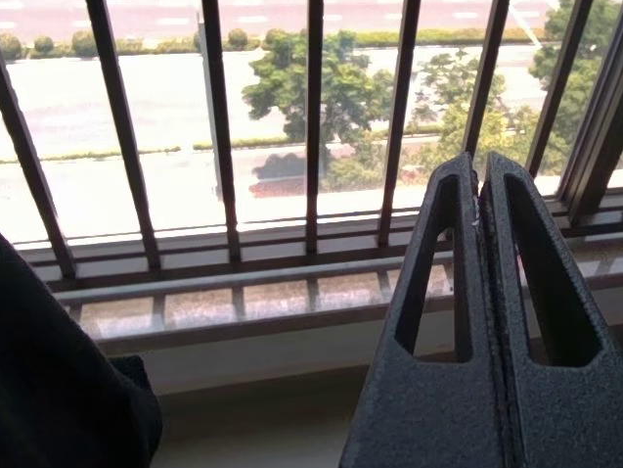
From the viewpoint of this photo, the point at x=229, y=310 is 112.9 cm away.
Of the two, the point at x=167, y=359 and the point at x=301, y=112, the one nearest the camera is the point at x=301, y=112.
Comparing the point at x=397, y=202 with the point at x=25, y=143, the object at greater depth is the point at x=397, y=202.
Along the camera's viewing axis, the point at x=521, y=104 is 103.5 cm out.
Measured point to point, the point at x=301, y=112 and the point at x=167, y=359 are 48.9 cm apart.
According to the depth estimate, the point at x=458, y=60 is 97.7 cm from the camera.
